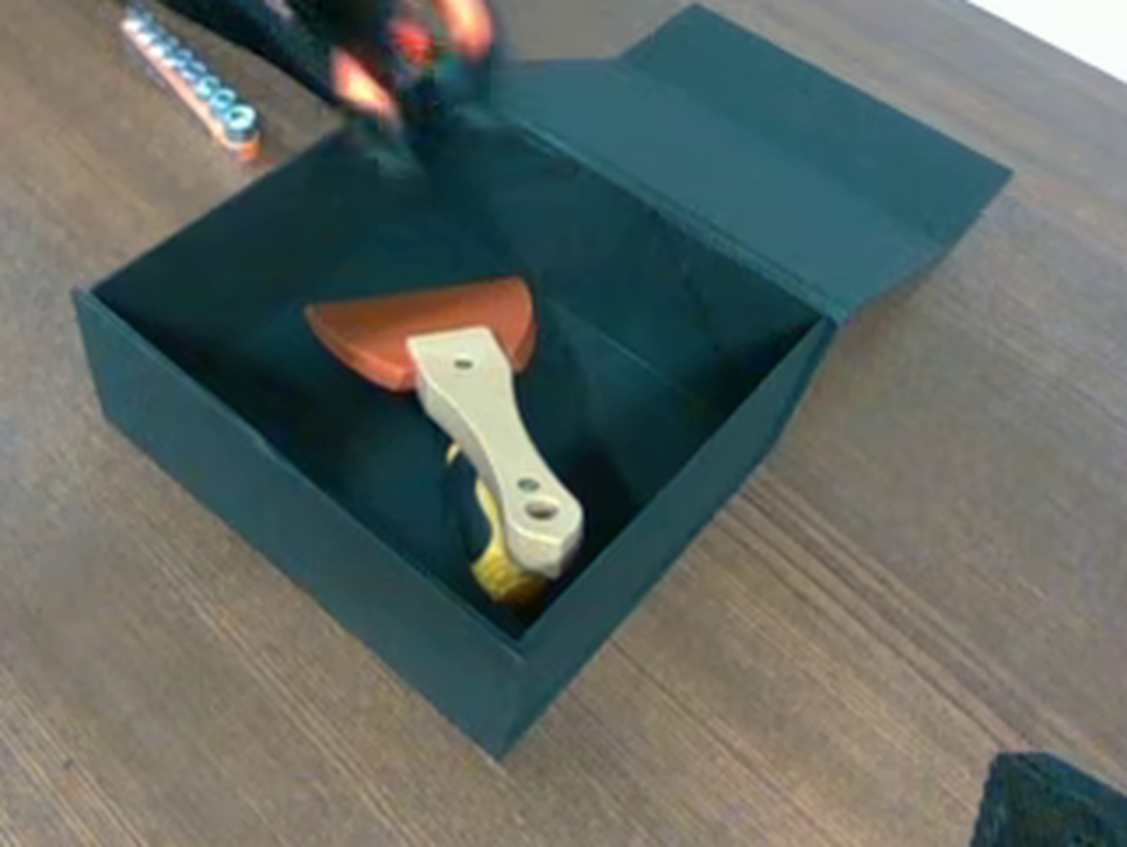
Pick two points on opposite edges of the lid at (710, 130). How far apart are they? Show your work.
Physical size ≈ 20.2 cm
Endpoints: (583, 63), (944, 255)
Size in pixels = √((944 - 583)² + (255 - 63)²) = 409 px
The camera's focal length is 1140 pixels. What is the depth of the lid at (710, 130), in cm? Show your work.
Distance from the camera = focal length · physical size / size in pixels = 1140 · 20.2 / 409 = 56.3 cm
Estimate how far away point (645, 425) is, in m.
0.467
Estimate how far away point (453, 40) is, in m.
0.357
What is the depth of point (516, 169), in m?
0.472
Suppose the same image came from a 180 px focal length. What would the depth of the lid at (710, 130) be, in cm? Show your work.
Distance from the camera = focal length · physical size / size in pixels = 180 · 20.2 / 409 = 8.9 cm
